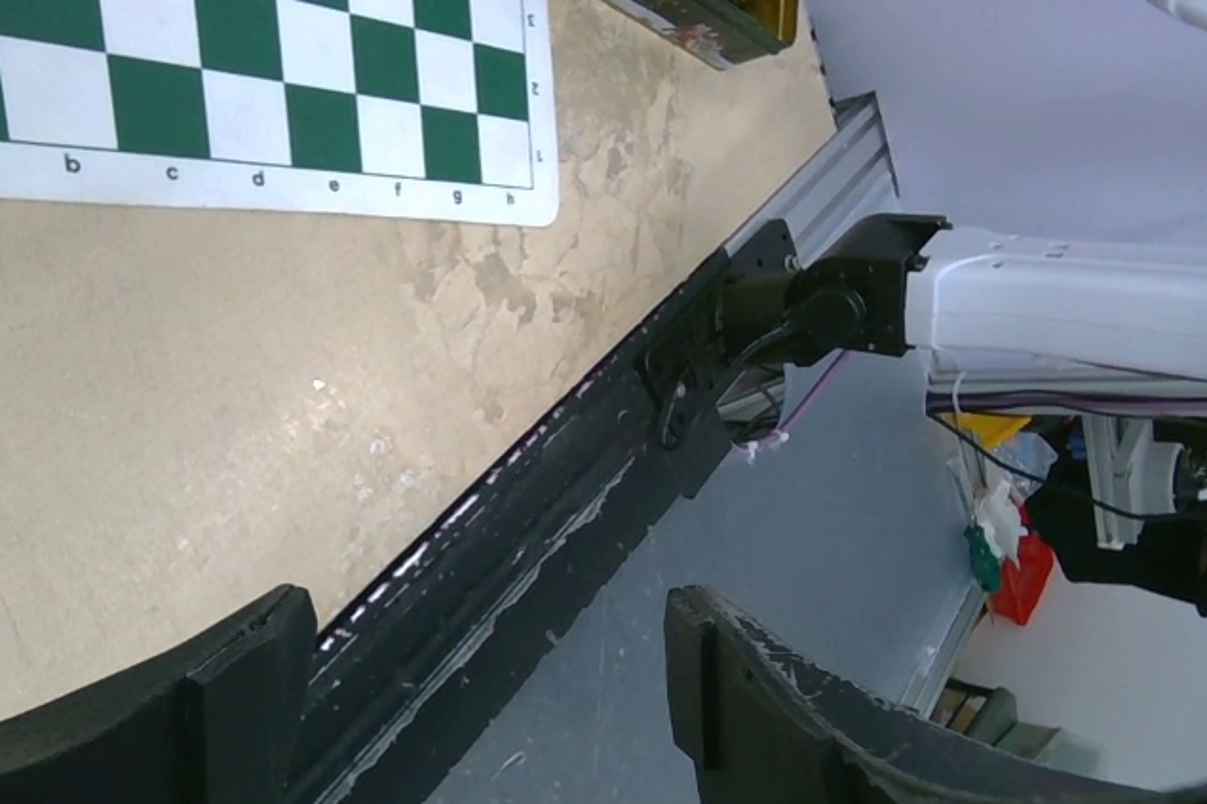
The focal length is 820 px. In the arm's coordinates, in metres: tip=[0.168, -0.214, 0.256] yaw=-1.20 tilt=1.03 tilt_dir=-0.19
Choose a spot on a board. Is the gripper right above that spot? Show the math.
Board: at (308, 105)
Going straight down, the gripper lands at: (116, 515)
Offset right in the picture ≈ 0.079 m
Offset up in the picture ≈ 0.186 m
Picture right, in the arm's axes = (cos(yaw), sin(yaw)) = (cos(-1.20), sin(-1.20)) = (0.362, -0.932)
Picture up, in the arm's axes = (-sin(yaw), cos(yaw)) = (0.932, 0.362)
Move = offset right · picture right + offset up · picture up = 0.079 · (0.362, -0.932) + 0.186 · (0.932, 0.362) = (0.202, -0.006) m
Goal = tip + move = (0.168, -0.214) + (0.202, -0.006) = (0.370, -0.220) m
Distance to move = √(0.202² + (-0.006)²) = 0.202 m
Lined up (within 0.02 m)? 0.202 ≥ 0.02, so no
